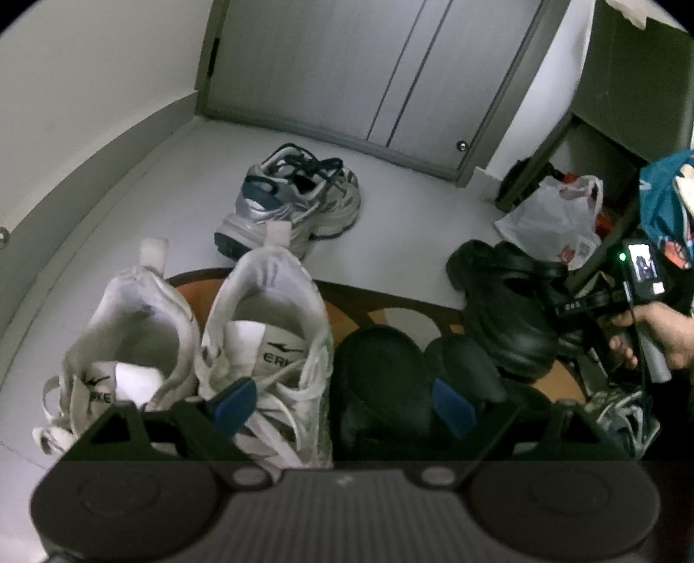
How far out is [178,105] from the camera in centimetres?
51.5

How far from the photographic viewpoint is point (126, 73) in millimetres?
300

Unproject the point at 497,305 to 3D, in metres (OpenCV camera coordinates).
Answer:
(0.186, 0.002, 0.362)

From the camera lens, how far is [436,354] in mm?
303

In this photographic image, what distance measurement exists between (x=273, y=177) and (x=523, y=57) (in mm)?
718

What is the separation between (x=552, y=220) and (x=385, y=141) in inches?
17.33

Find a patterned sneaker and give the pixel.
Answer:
[625,416]

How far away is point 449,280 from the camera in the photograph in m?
0.47

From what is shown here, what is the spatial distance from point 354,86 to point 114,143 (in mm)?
531

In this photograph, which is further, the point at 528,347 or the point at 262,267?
the point at 528,347

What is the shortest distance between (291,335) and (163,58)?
0.58 meters

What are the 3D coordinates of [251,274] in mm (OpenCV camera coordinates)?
(-67, -22, 224)

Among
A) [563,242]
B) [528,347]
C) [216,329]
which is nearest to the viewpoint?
[216,329]

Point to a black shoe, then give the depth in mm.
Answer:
(382,381), 261 mm

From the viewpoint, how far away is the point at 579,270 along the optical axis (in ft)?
1.74

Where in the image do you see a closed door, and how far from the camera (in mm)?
(369, 74), 597 mm

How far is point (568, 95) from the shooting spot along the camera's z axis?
55.9cm

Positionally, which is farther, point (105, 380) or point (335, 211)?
point (335, 211)

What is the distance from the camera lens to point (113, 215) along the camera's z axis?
347mm

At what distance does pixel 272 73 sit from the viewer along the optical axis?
1.923 feet
